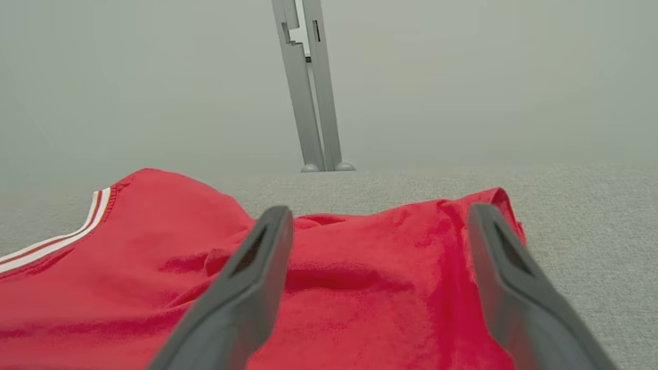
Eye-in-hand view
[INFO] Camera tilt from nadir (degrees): 63
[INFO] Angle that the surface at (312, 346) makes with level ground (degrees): 15
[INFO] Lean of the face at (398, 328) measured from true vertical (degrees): 59
